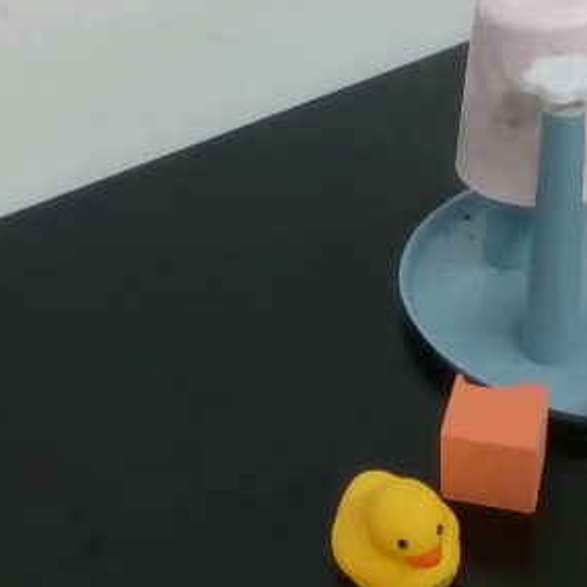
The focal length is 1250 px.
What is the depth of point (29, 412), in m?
0.52
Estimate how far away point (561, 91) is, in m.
0.44
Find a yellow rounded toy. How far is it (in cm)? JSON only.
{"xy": [394, 530], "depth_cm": 42.4}
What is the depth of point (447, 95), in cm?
72.8
